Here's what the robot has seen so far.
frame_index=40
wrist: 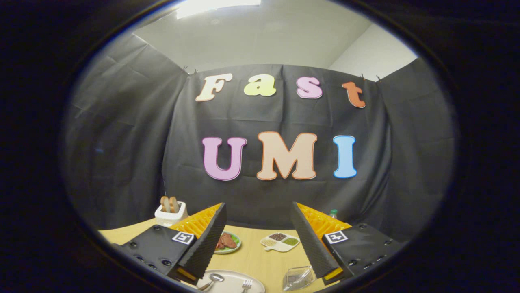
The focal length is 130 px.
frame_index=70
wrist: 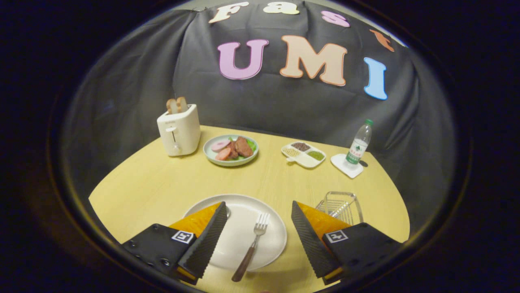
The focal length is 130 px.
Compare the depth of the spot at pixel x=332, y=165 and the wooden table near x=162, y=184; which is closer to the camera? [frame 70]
the wooden table near x=162, y=184
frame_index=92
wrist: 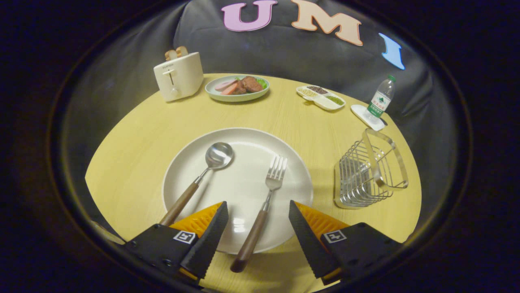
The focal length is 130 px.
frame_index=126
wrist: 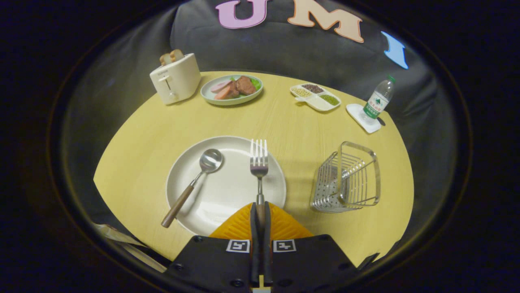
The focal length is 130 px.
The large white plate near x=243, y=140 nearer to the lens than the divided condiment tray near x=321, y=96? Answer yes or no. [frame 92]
yes
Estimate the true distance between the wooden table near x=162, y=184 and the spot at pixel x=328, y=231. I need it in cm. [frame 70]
43.8 cm
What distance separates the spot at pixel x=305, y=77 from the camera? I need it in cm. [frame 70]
56.8 cm
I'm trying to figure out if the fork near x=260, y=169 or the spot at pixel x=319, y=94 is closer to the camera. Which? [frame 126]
the fork near x=260, y=169
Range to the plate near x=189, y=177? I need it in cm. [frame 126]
22.9 cm
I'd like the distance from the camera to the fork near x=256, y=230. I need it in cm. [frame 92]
12.9 cm
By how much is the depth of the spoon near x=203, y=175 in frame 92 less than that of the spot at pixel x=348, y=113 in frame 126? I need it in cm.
21.8 cm
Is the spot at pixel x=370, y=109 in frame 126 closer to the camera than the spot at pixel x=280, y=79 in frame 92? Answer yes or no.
yes
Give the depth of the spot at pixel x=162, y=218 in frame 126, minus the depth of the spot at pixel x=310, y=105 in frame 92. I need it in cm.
-20.9 cm
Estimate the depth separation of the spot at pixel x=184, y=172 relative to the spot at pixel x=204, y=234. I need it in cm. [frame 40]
77.2 cm
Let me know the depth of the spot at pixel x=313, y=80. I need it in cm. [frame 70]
56.5 cm
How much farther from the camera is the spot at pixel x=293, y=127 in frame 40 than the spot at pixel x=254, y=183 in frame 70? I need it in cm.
44.4 cm
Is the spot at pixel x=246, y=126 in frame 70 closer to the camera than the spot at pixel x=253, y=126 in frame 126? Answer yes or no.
no
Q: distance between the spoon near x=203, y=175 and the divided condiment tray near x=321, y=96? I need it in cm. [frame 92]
46.2 cm
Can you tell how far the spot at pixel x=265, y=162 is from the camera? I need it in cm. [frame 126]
16.4 cm
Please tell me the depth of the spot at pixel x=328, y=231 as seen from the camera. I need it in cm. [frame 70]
7.5 cm
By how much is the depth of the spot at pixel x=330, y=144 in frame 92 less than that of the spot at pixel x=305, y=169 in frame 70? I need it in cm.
19.4 cm
